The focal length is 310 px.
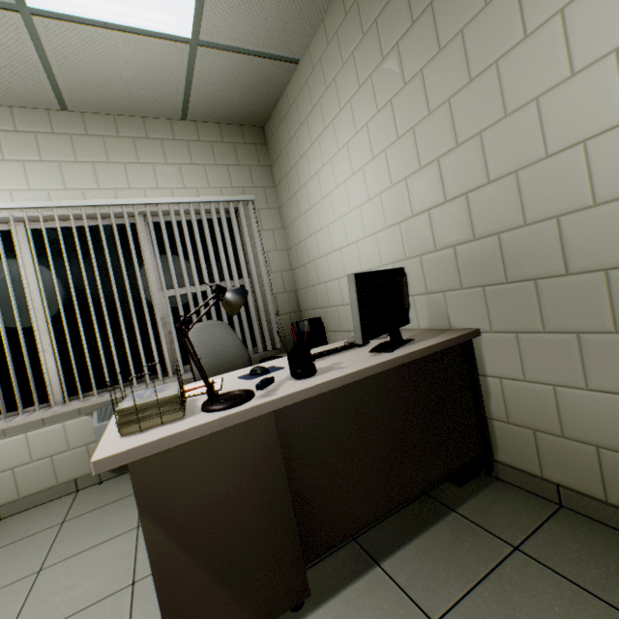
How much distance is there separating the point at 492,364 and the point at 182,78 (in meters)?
3.25

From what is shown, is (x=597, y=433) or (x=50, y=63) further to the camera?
(x=50, y=63)

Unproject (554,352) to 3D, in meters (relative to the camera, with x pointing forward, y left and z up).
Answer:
(1.41, -1.12, -0.20)

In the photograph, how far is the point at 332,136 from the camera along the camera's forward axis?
254 centimetres

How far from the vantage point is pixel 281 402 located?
3.86 feet

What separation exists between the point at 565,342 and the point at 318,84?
2571mm

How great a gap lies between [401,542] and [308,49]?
3.51m

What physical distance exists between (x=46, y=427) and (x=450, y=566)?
10.1 feet

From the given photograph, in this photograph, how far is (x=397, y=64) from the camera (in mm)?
1853

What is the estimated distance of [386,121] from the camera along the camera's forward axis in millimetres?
2014

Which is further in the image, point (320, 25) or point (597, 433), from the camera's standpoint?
point (320, 25)

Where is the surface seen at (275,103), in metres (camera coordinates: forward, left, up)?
(3.24, 0.36, 2.15)

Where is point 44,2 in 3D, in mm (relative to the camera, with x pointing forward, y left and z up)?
(1873, 1607, 1858)

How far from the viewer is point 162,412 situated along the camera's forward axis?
3.61ft

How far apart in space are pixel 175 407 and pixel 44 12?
2.64 metres

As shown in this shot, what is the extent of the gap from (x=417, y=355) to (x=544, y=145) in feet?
3.41

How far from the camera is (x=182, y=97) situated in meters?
2.88

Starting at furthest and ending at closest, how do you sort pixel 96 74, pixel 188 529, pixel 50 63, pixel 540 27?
pixel 96 74 → pixel 50 63 → pixel 540 27 → pixel 188 529

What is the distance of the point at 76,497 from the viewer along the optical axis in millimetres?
2533

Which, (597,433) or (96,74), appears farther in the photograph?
(96,74)

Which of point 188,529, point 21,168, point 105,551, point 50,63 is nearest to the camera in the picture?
point 188,529

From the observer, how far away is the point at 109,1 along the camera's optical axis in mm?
1940

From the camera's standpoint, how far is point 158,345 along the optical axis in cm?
316
